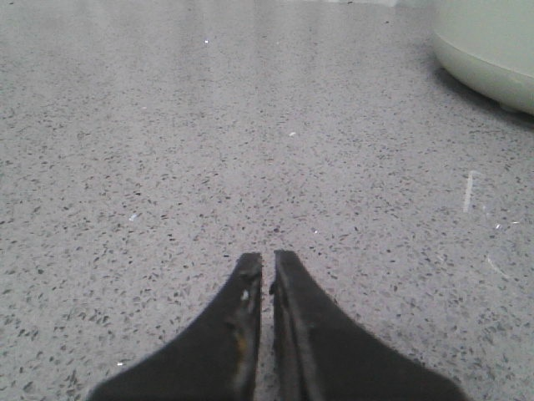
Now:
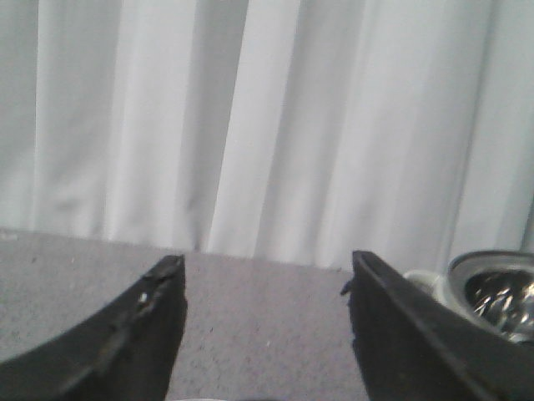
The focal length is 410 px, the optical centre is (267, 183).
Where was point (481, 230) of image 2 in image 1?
out of view
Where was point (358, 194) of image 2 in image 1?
out of view
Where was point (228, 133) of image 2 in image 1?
out of view
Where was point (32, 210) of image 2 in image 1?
out of view
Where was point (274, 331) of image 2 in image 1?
[283, 40]
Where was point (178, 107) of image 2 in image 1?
out of view
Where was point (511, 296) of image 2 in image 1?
out of view
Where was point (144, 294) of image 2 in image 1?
on the gripper
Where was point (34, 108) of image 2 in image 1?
out of view
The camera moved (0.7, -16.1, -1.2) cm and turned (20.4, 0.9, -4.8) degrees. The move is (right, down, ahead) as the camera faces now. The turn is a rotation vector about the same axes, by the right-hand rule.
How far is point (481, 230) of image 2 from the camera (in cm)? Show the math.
In image 1: out of view, so can't triangulate
Estimated depth ~ 63.6 cm
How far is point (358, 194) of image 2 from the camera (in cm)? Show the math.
In image 1: out of view, so can't triangulate
Estimated depth ~ 62.9 cm
